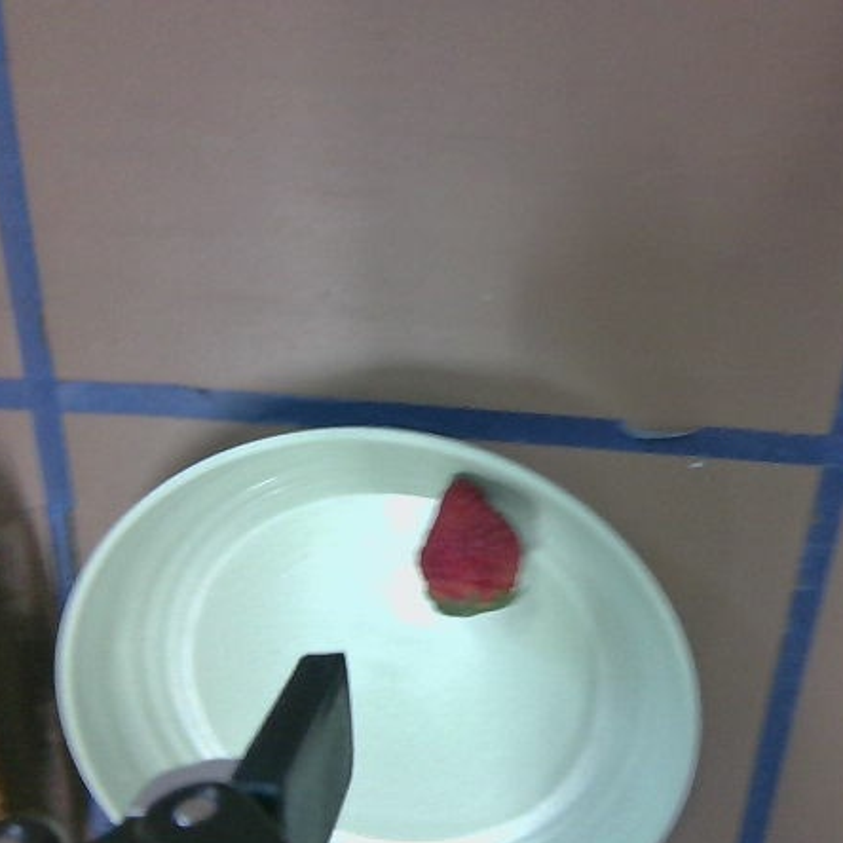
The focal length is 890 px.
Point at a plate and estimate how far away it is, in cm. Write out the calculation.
Pixel: (528, 731)
Edges: (88, 563), (694, 768)
Apparent size = sqrt((694 - 88)^2 + (768 - 563)^2) = 640 px
Real size: about 18.9 cm
Depth = focal length * real size / apparent size = 890 * 18.9 / 640 = 26.3 cm
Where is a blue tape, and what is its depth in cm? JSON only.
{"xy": [27, 293], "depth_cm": 25.3}
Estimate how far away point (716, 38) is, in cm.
21.6
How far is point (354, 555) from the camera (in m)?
0.269
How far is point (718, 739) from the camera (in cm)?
29.6
